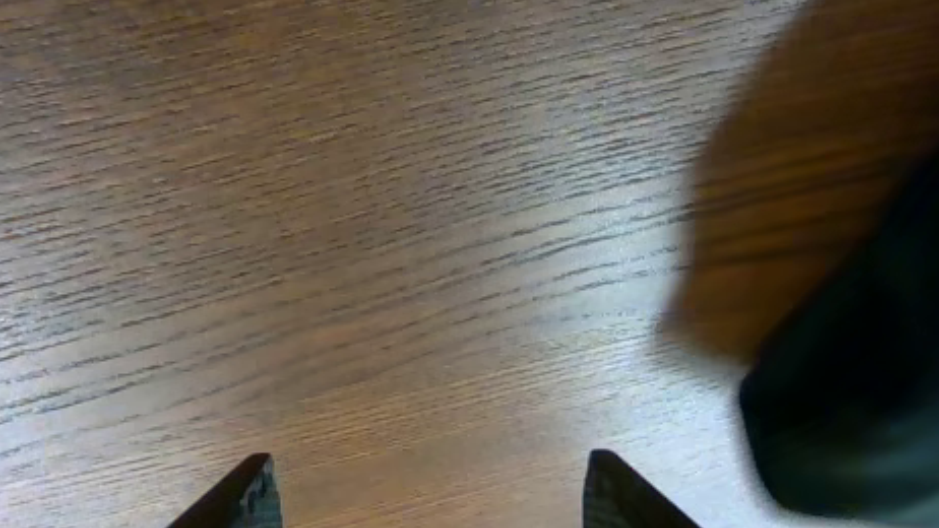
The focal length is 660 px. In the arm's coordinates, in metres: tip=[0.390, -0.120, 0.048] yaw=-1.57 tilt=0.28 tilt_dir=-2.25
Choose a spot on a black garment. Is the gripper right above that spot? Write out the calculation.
Black garment: at (915, 382)
Where the gripper would land: (375, 256)
Gap right in the image ≈ 0.118 m
Gap up in the image ≈ -0.027 m
Image right, in the arm's axes = (cos(yaw), sin(yaw)) = (cos(-1.57), sin(-1.57)) = (0.001, -1.000)
Image up, in the arm's axes = (-sin(yaw), cos(yaw)) = (1.000, 0.001)
Move = gap right * image right + gap up * image up = 0.118 * (0.001, -1.000) + (-0.027) * (1.000, 0.001) = (-0.027, -0.118) m
New position = tip + move = (0.390, -0.120) + (-0.027, -0.118) = (0.363, -0.238) m
Length of the move = sqrt((-0.027)^2 + (-0.118)^2) = 0.121 m
Lined up (within 0.02 m)? 0.121 >= 0.02, so no
